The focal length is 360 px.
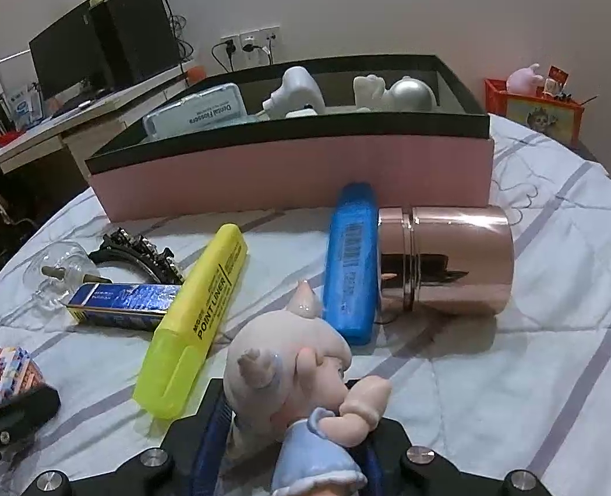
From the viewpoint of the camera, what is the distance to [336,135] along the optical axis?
0.19 m

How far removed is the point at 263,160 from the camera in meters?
0.21

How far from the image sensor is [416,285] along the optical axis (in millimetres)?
126

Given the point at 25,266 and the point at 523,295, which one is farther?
the point at 25,266

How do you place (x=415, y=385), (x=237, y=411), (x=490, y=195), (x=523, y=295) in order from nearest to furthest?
1. (x=237, y=411)
2. (x=415, y=385)
3. (x=523, y=295)
4. (x=490, y=195)

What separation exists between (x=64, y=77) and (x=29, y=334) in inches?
66.21

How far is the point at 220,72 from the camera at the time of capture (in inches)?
52.22

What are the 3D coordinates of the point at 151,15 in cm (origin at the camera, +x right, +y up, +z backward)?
(-54.6, 90.4, -105.6)

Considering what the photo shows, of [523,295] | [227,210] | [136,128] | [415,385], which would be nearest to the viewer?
[415,385]

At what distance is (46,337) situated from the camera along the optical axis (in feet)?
0.55

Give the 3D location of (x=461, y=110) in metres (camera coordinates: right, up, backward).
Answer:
(0.113, 0.103, -0.231)

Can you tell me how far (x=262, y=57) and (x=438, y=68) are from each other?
1.11m

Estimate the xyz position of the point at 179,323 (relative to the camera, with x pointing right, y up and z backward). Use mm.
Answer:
(-49, -29, -132)

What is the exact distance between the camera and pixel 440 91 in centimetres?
33.6

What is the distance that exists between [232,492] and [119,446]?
5.2 cm

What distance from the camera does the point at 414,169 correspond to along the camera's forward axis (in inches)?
7.58

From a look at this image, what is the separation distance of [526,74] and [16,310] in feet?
4.36

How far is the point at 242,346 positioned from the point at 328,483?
4.4 cm

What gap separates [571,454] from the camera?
0.08 metres

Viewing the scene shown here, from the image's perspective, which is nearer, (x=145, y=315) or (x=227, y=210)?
(x=145, y=315)

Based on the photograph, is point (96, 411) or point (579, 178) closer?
point (96, 411)

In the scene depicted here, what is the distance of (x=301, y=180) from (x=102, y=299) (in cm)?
13.2

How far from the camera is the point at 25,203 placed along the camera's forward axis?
151.3 centimetres
